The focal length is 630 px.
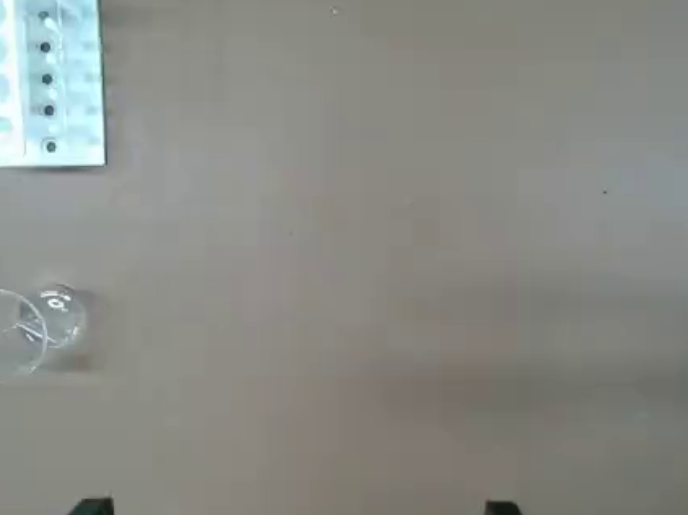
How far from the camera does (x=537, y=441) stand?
0.612m

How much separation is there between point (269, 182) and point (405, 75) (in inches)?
6.28

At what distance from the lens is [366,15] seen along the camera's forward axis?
0.590 m

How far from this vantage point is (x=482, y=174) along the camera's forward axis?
0.599 metres

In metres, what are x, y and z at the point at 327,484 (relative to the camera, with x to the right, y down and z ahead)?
(-0.016, 0.225, 0.609)

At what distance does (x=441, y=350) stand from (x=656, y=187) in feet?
0.835

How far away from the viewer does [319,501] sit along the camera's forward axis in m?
0.609

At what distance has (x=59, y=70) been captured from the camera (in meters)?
0.578

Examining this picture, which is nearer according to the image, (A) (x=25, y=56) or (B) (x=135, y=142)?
(A) (x=25, y=56)

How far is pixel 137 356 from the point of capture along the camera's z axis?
599 millimetres

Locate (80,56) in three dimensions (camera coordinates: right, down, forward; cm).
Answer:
(-23.8, -18.1, 57.9)

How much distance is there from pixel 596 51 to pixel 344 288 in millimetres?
320

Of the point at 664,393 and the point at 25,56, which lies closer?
the point at 25,56

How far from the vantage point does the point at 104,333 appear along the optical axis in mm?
597

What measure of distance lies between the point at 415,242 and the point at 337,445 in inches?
8.34

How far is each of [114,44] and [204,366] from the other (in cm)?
30.8

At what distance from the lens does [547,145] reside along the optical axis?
1.968 feet

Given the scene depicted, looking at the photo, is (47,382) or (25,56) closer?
(25,56)

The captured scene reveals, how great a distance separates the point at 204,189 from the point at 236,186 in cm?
3.0

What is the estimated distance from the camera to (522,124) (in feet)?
1.962

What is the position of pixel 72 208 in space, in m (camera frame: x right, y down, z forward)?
(-0.254, -0.045, 0.591)
